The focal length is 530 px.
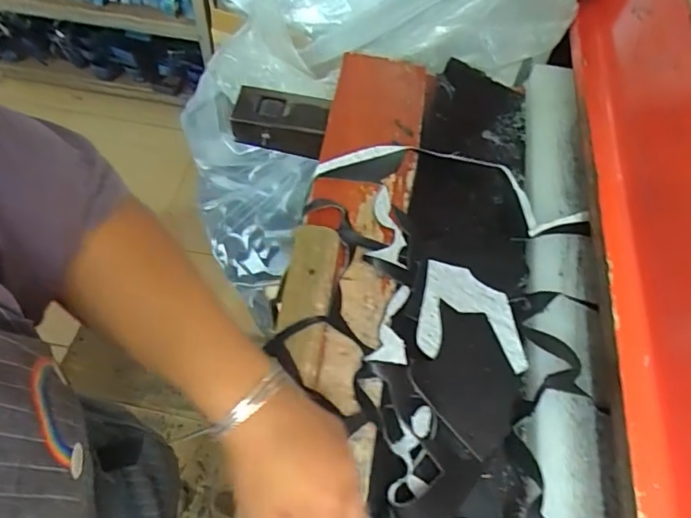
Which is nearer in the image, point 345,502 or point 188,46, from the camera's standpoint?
point 345,502

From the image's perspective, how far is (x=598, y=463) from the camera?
43.8cm

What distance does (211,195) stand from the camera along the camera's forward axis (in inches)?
46.44

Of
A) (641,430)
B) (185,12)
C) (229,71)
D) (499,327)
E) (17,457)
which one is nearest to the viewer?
(17,457)

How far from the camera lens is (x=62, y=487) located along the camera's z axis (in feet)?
0.818

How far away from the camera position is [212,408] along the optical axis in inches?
13.33

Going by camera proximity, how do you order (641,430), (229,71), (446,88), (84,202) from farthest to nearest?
(229,71) → (446,88) → (641,430) → (84,202)

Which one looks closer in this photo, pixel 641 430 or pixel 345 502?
pixel 345 502

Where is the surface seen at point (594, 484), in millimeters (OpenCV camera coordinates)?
(203, 184, 429)

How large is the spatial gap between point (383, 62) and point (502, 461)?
19.70 inches

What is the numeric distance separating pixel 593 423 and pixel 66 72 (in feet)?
5.873

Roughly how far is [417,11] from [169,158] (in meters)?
1.370

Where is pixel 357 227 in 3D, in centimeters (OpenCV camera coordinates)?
(1.3, -3.3, 55.7)

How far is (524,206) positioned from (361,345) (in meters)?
0.242

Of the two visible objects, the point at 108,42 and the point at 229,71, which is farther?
the point at 108,42

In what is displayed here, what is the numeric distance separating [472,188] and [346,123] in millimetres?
171

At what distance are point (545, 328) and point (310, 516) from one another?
29.0 centimetres

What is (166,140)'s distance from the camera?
1.839 metres

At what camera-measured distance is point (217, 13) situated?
4.219ft

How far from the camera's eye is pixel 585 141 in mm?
594

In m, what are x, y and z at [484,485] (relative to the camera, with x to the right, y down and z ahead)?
(0.120, 0.196, 0.456)

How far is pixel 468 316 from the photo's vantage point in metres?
0.526

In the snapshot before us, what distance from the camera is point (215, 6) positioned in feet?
4.199
